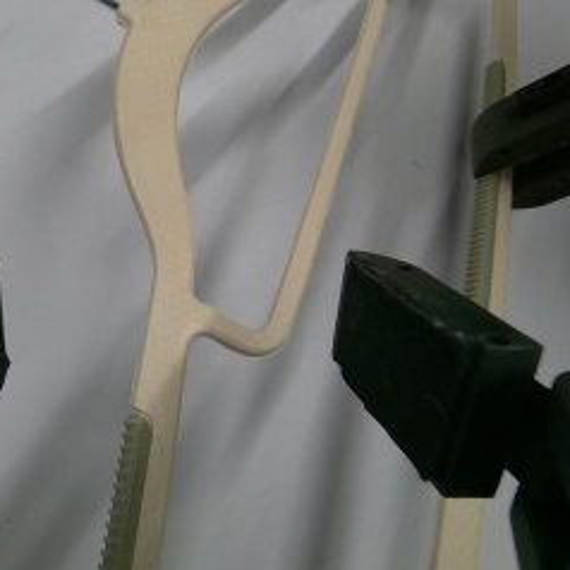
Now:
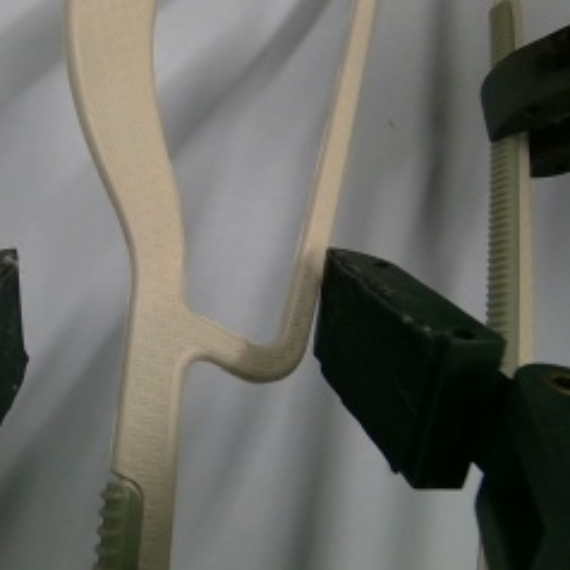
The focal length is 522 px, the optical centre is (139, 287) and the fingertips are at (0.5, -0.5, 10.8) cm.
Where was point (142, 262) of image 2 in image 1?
[160, 261]
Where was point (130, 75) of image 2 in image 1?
[160, 119]
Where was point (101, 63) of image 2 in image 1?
[138, 109]
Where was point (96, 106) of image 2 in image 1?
[131, 142]
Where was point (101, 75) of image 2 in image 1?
[137, 119]
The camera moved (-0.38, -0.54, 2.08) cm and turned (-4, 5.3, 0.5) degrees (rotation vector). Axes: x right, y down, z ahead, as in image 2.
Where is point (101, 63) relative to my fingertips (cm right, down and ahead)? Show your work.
Match in image 1: (138, 109)
Lens distortion: too large to triangulate
Estimated depth ≈ 8.9 cm
Right of the camera = (x − centre x) × depth ÷ focal length = (101 − 139) × 8.9 ÷ 522 = -0.6 cm
Down from the camera = (y − centre y) × depth ÷ focal length = (63 − 287) × 8.9 ÷ 522 = -3.8 cm
Offset = (right, down, depth) − fingertips = (-0.6, -3.8, 8.9) − (0.5, -0.5, 10.8) = (-1.1, -3.3, -1.9) cm
Between the fingers? no
